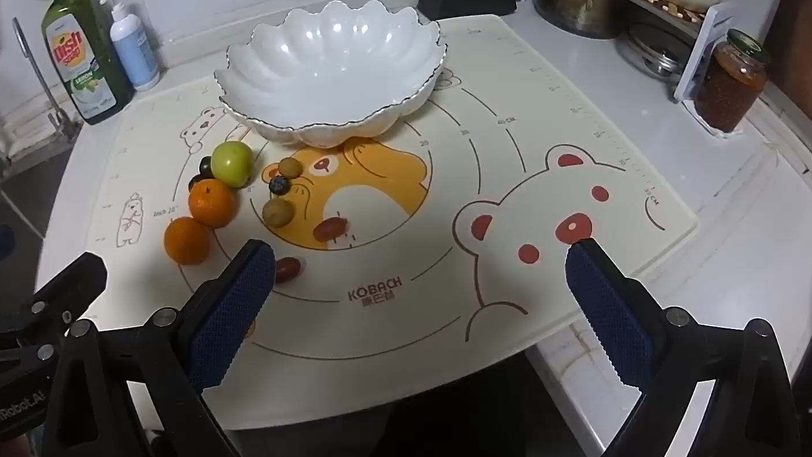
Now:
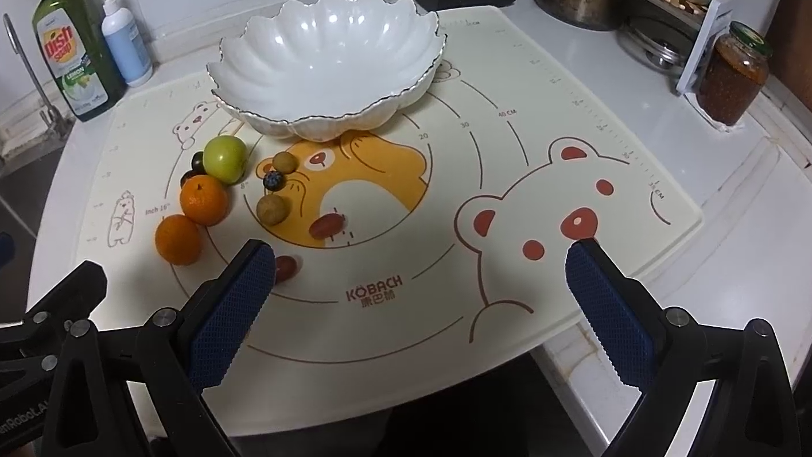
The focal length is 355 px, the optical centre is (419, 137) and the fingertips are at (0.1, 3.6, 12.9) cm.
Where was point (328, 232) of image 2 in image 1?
[331, 235]
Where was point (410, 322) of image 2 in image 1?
[409, 321]
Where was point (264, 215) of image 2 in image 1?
[269, 217]
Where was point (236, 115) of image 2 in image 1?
[242, 121]
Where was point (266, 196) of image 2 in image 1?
[272, 200]
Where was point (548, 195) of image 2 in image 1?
[544, 201]
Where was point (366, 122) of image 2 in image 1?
[369, 129]
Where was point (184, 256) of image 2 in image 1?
[192, 256]
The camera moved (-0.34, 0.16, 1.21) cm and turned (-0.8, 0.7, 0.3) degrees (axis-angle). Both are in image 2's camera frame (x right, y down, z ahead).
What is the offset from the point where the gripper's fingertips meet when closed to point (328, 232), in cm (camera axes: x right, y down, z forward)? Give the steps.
In image 1: (331, 235)
Lens distortion: small
Without the rotation = (331, 235) rotated by (0.8, -0.7, -0.3) degrees = (327, 230)
Disparity in y = 230 - 232 = -2 px, too small to triangulate
Depth by eye ≈ 28.5 cm
Right of the camera ≈ -7.7 cm
Down from the camera ≈ 8.0 cm
From the fingertips = (right, down, depth) - fingertips = (-7.7, 8.0, 28.5) - (0.1, 3.6, 12.9) = (-7.8, 4.4, 15.6) cm
Between the fingers? no
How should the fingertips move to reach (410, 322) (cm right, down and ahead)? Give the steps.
In image 1: (409, 321)
Lens distortion: too large to triangulate
Depth by eye ≈ 23.8 cm
Right of the camera ≈ -0.7 cm
Down from the camera ≈ 13.7 cm
From the fingertips = (right, down, depth) - fingertips = (-0.7, 13.7, 23.8) - (0.1, 3.6, 12.9) = (-0.8, 10.1, 10.9) cm
Between the fingers? no
